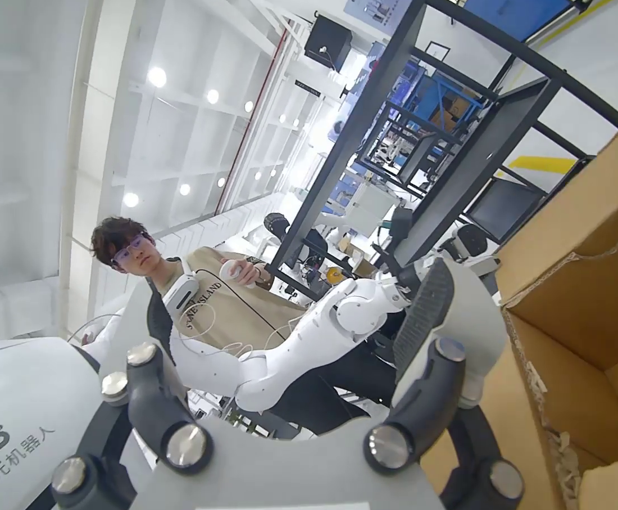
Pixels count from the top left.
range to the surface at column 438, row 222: 65.3 cm
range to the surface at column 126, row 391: 7.4 cm
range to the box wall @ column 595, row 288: 25.9 cm
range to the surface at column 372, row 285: 48.5 cm
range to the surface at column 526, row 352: 25.9 cm
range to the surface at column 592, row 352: 28.8 cm
